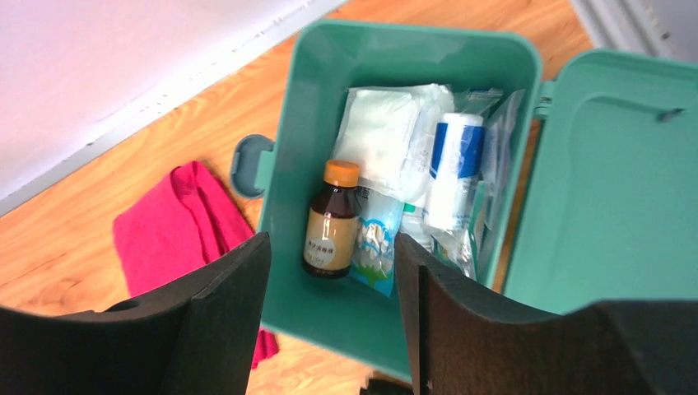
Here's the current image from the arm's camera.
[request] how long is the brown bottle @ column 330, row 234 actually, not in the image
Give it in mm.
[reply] 102 mm
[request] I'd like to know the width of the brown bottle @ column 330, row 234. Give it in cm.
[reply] 4 cm
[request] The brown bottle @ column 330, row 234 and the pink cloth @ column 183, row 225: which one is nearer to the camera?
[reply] the brown bottle
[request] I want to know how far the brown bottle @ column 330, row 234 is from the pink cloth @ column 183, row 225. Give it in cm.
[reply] 19 cm
